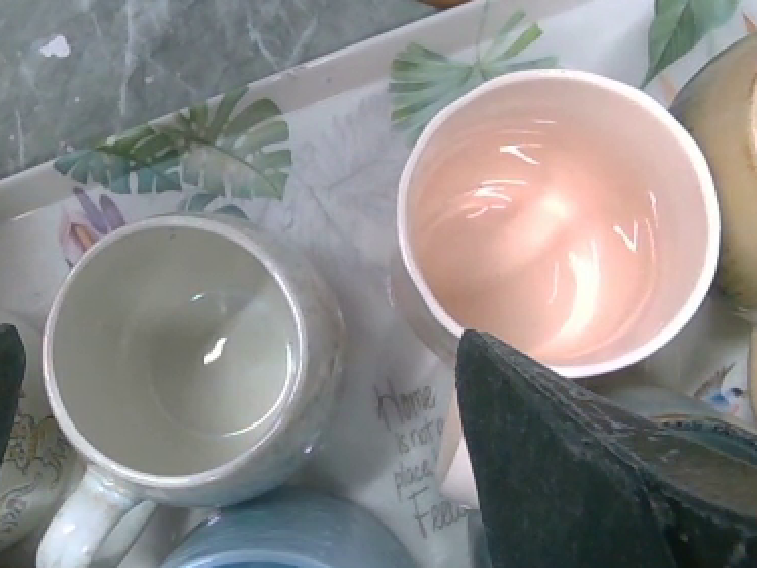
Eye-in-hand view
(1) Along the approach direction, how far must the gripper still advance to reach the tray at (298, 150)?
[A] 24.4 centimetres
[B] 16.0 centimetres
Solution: [B]
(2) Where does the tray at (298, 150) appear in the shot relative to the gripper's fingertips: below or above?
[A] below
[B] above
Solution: [B]
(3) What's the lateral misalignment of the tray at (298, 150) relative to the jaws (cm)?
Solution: right by 0.9 centimetres
